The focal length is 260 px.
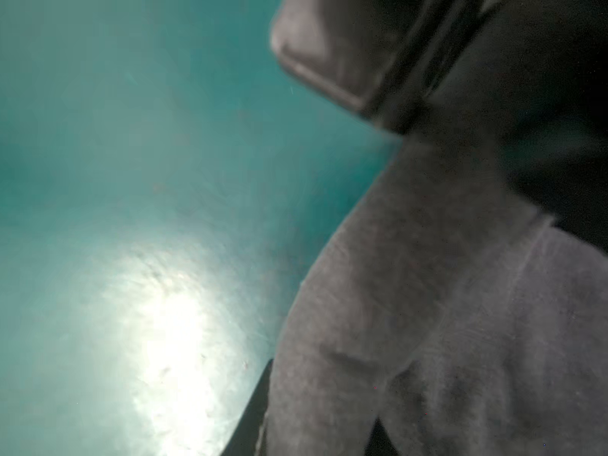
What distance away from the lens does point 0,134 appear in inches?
5.15

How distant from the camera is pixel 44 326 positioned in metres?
0.121

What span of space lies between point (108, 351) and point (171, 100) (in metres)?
0.127

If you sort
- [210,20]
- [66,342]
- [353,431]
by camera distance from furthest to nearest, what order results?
1. [210,20]
2. [66,342]
3. [353,431]

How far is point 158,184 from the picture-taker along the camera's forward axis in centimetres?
13.6

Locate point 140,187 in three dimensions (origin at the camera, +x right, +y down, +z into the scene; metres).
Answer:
(-0.087, -0.020, 0.135)

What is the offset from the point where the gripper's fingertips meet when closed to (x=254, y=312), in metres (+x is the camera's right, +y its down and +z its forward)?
(-0.025, -0.008, 0.038)

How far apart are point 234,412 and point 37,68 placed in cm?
20.3

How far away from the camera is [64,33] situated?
0.143 meters

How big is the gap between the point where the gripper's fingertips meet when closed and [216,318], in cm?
5.7

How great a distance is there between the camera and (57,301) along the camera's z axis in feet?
0.405

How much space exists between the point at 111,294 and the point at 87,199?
48mm

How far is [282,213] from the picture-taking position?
0.467 feet

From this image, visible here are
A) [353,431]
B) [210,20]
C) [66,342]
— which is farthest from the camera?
[210,20]

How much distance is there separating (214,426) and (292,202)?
112mm

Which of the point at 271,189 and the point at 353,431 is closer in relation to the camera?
the point at 353,431

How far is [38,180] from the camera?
13.0 cm

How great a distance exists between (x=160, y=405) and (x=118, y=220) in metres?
0.088

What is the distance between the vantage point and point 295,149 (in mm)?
147

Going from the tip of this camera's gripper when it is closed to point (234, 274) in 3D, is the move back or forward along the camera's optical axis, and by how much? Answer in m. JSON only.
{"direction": "forward", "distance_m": 0.039}

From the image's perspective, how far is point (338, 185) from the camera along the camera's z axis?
148 millimetres

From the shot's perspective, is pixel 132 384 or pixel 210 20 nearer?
pixel 132 384

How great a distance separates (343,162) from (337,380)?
0.368ft

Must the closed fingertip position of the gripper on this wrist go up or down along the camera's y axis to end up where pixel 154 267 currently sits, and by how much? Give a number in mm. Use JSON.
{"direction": "up", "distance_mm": 31}

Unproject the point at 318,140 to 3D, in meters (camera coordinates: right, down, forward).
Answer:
(0.008, -0.048, 0.149)

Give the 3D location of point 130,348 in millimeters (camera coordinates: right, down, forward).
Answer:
(-85, 55, 124)
